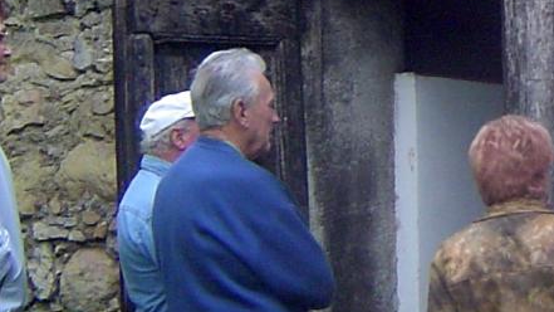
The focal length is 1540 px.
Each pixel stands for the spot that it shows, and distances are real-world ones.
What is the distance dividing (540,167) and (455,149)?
2.74 m

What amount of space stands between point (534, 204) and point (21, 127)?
3.42 meters

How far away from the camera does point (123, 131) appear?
5127mm

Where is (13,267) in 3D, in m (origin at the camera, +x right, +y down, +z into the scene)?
(-0.72, 0.30, 4.26)

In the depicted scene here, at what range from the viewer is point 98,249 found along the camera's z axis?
6.38 m

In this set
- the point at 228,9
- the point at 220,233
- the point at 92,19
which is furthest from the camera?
the point at 92,19

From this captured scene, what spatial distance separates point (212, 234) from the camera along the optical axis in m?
3.70

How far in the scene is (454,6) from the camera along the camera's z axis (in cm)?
653

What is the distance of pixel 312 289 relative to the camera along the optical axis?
3.73 meters

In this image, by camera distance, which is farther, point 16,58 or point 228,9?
point 16,58

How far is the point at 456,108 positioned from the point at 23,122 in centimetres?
183

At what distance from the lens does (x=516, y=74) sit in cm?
504

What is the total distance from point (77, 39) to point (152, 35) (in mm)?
1285

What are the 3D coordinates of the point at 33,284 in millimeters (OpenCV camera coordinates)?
(-1020, 540, 6551)

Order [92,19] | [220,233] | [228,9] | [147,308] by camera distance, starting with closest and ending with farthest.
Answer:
[220,233] < [147,308] < [228,9] < [92,19]

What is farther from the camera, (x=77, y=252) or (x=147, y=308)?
(x=77, y=252)

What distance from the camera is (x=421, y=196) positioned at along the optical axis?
239 inches

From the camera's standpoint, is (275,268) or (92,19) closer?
(275,268)

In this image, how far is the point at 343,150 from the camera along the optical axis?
19.2 ft

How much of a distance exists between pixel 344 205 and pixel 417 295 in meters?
0.49

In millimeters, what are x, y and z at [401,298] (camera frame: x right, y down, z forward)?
(485, 557, 6011)

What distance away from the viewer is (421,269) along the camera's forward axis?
602 cm

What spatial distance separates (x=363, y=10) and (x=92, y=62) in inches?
46.7
